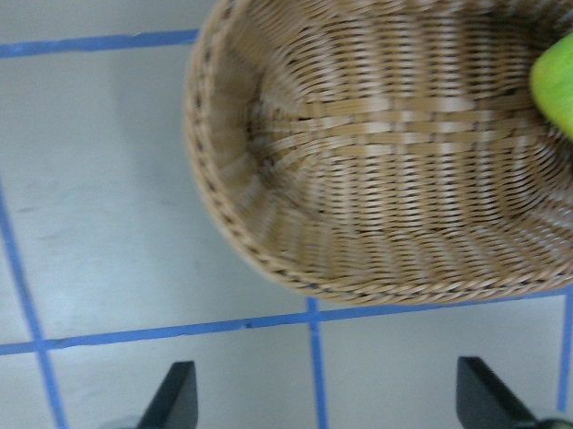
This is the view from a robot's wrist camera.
Question: Say the depth of the point at <302, 191>.
A. 34.1 cm
B. 70.4 cm
C. 145.2 cm
Answer: A.

Question: If you measured straight from the point at <190, 388> to the point at <302, 191> with a ruler, what would you get?
A. 22.0 cm
B. 13.6 cm
Answer: A.

Question: Estimate the distance between the camera and the point at <543, 140>.
A. 34.4 cm
B. 67.5 cm
C. 48.2 cm
Answer: A.

Question: How far into the scene is the point at <299, 181>, counting from the camera?
A. 18.9 cm
B. 33.9 cm
C. 60.8 cm
D. 10.5 cm
Answer: B.

